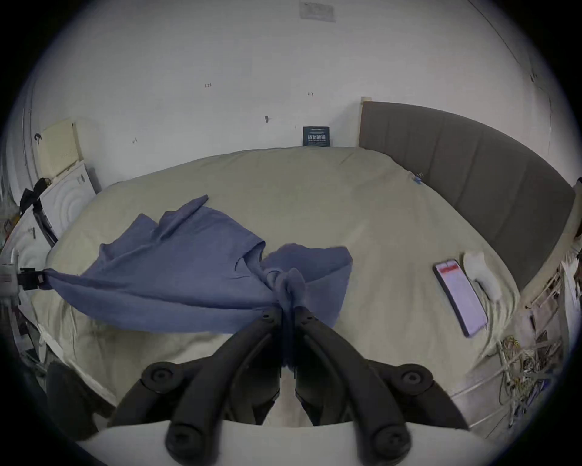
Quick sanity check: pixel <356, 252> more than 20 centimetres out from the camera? Yep
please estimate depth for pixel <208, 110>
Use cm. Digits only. 78.7
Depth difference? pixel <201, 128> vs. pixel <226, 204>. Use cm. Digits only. 41.0
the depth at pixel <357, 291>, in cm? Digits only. 24.3
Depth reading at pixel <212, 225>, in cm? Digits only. 34.0
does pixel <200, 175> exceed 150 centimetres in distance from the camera Nope
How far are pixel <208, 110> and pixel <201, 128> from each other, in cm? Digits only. 12.2
